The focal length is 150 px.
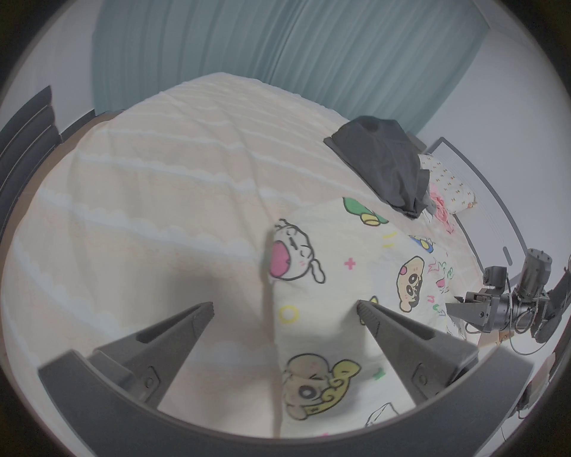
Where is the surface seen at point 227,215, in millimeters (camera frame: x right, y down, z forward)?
(-52, -12, 135)

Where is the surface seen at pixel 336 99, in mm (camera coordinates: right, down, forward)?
(445, -1112, 1050)

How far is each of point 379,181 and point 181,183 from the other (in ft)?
1.11

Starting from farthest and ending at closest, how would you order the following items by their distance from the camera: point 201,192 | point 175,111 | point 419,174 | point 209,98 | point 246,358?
1. point 209,98
2. point 419,174
3. point 175,111
4. point 201,192
5. point 246,358

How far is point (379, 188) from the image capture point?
0.933 ft

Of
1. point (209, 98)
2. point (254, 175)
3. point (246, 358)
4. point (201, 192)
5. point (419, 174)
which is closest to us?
point (246, 358)

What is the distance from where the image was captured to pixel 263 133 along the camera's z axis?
26.2 cm

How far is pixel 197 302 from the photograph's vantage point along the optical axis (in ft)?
0.29

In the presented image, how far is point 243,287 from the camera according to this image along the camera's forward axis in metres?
0.11

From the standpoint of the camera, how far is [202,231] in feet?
0.39

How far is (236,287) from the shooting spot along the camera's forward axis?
0.10 metres

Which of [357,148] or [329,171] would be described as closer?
[329,171]

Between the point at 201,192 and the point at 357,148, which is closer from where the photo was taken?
the point at 201,192

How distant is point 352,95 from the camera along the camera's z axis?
1.01 metres

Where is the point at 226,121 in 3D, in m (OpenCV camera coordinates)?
(-0.109, -0.199, 0.242)

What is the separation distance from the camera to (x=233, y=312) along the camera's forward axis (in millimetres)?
94

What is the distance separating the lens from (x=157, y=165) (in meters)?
0.14

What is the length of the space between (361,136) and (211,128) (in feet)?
1.02

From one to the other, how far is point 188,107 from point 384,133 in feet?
1.44

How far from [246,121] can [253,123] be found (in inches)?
0.54

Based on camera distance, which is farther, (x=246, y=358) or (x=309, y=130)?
(x=309, y=130)

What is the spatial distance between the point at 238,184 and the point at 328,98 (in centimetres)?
143.5

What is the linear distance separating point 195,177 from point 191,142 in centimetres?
7.8
